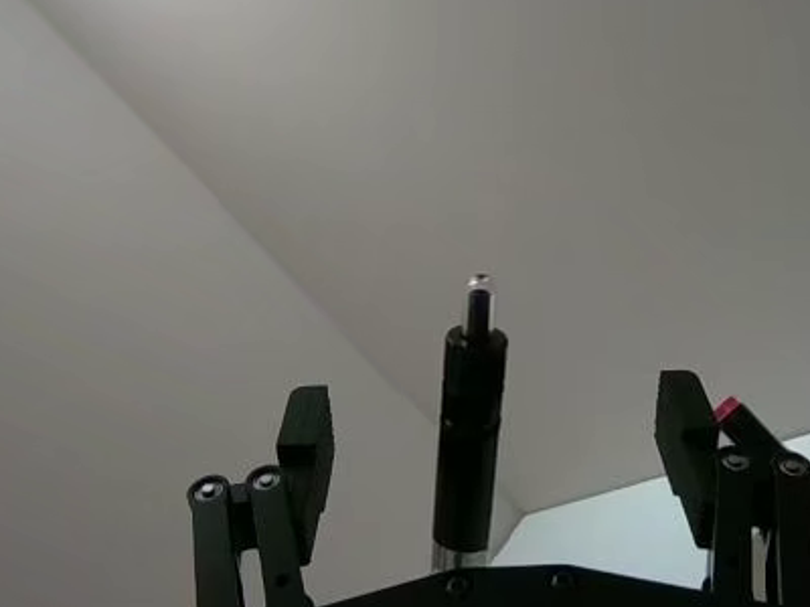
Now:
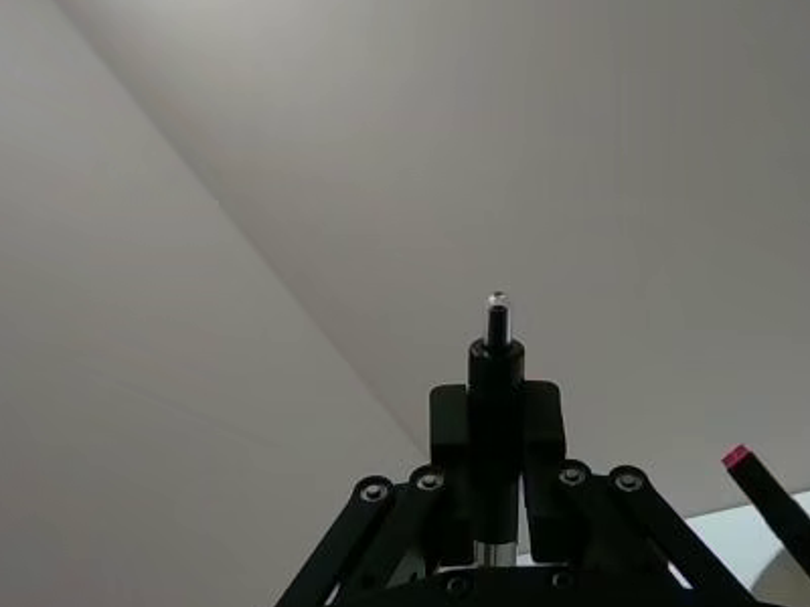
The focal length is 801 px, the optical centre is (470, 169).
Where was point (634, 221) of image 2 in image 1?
[612, 169]
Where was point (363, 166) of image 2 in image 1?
[333, 132]
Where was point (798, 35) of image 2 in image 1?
out of view
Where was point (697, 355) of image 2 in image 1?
[686, 303]
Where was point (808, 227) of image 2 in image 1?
[792, 163]
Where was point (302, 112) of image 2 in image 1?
[267, 80]
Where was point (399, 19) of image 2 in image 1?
out of view
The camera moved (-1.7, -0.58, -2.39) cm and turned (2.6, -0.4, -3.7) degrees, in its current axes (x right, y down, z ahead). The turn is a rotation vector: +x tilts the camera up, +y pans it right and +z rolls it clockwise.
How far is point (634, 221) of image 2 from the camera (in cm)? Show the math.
Match in image 1: (612, 169)
Lens distortion: small
Without the rotation = (612, 169) rotated by (-2.6, 0.4, 3.7) degrees = (616, 215)
Parallax in x = 616 - 634 = -18 px
Pixels from centre = 616 - 470 = 146 px
Depth = (focal length × move right - pixels from centre × move ahead) / parallax = (801 × (-1.7) - 146 × (-2.39)) / (-18) = (-1361.7 - (-348.94)) / (-18) = -1012.76 / (-18) = 56.3 cm
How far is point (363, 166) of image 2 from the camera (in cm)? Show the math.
Match in image 1: (333, 132)
Lens distortion: small
Without the rotation = (333, 132) rotated by (-2.6, 0.4, 3.7) degrees = (340, 160)
Parallax in x = 340 - 363 = -23 px
Pixels from centre = 340 - 470 = -130 px
Depth = (focal length × move right - pixels from centre × move ahead) / parallax = (801 × (-1.7) - (-130) × (-2.39)) / (-23) = (-1361.7 - 310.7) / (-23) = -1672.4 / (-23) = 72.7 cm
